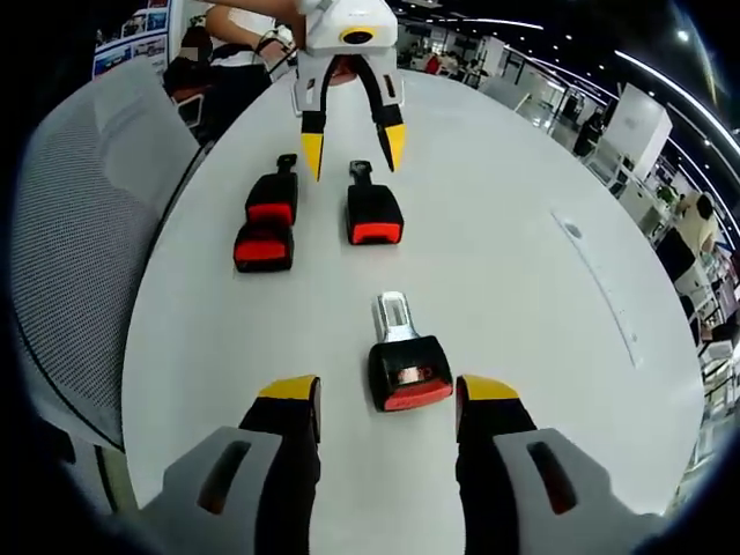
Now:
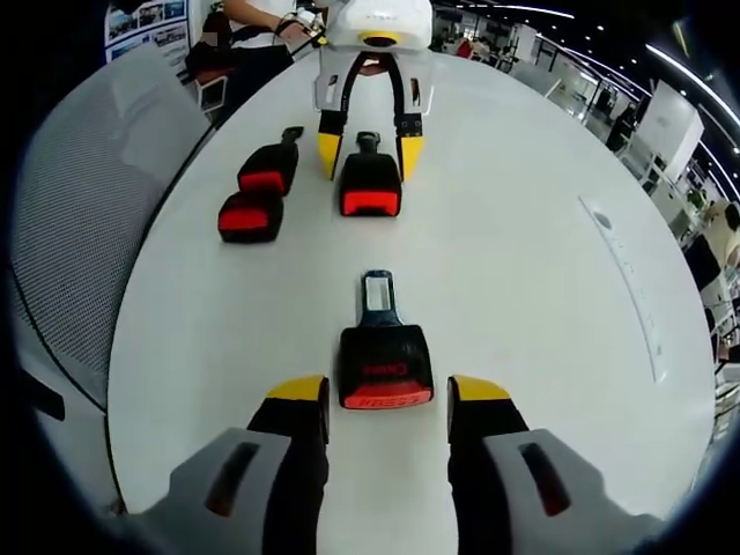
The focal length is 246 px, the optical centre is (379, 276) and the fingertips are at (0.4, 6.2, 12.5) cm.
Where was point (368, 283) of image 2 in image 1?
[384, 305]
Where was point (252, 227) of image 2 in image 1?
[269, 257]
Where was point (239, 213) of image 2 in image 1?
[255, 244]
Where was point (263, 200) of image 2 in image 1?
[276, 232]
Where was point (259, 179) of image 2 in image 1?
[268, 211]
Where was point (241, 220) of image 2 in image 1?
[257, 251]
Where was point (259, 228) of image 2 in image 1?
[276, 258]
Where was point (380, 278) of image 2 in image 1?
[394, 299]
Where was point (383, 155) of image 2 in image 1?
[379, 186]
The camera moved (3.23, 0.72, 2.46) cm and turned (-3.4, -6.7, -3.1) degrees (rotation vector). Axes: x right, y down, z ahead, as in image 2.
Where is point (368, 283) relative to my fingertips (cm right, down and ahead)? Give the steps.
In image 1: (384, 305)
Lens distortion: small
Without the rotation = (384, 305) rotated by (3.4, 6.7, 3.1) degrees = (412, 291)
Shift in x = 412 - 368 = 44 px
Pixels from centre = 412 - 379 = 33 px
Depth = (focal length * move right - pixels from centre * move ahead) / shift = (246 * 3.23 - 33 * 2.46) / 44 = (794.58 - 81.18) / 44 = 713.4 / 44 = 16.2 cm
Right of the camera = (x - centre x) * depth / focal length = (368 - 379) * 16.2 / 246 = -0.7 cm
Down from the camera = (y - centre y) * depth / focal length = (283 - 276) * 16.2 / 246 = 0.5 cm
From the fingertips = (right, down, depth) - fingertips = (-0.7, 0.5, 16.2) - (0.4, 6.2, 12.5) = (-1.1, -5.7, 3.7) cm
Would closing now pinch that exact spot? no
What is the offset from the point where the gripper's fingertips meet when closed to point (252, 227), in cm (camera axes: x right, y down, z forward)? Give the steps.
In image 1: (269, 257)
Lens distortion: too large to triangulate
Depth: about 16.8 cm
Right of the camera: about -9.7 cm
Down from the camera: about -3.8 cm
From the fingertips = (right, down, depth) - fingertips = (-9.7, -3.8, 16.8) - (0.4, 6.2, 12.5) = (-10.1, -10.0, 4.3) cm
Would closing now pinch that exact spot? no
